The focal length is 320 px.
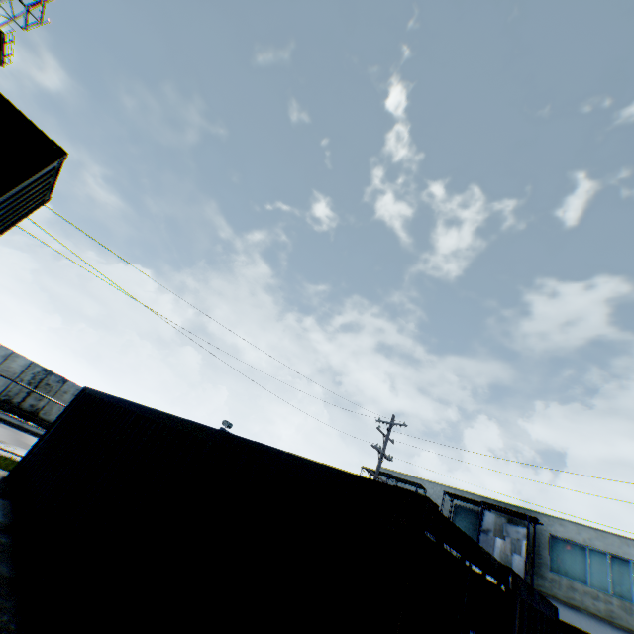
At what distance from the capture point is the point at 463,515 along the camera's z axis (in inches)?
1085

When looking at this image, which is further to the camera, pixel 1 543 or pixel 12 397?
pixel 12 397

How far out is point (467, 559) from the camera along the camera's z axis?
2.96 meters

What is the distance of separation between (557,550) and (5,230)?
113 feet

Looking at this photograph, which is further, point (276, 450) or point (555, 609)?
point (555, 609)

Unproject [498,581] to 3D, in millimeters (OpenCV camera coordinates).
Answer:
(1957, 2842, 3412)

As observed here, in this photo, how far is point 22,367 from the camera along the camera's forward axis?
70.7ft

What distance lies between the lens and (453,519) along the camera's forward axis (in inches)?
1093

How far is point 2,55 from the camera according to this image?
3025 centimetres

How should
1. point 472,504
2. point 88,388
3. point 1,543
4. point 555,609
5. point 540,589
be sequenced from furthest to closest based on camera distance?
point 472,504
point 540,589
point 88,388
point 1,543
point 555,609

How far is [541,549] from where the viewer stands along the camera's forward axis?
23.2 metres

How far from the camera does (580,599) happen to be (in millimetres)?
20688

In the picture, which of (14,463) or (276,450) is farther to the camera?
(14,463)

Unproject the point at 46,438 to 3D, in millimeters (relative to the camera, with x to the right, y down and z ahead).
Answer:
(-8300, 3717, 9711)

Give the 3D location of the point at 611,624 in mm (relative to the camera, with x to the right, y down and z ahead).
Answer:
(18085, 18876, 19453)

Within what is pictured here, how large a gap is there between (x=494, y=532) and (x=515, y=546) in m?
1.42

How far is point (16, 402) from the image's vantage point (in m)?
21.2

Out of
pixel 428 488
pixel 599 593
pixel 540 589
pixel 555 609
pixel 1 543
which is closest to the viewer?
pixel 555 609

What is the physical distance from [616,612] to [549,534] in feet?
15.4

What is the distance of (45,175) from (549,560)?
1344 inches

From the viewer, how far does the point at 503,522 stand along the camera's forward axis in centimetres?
2325

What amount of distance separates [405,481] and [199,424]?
30823 millimetres

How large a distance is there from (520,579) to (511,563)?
82.4 ft
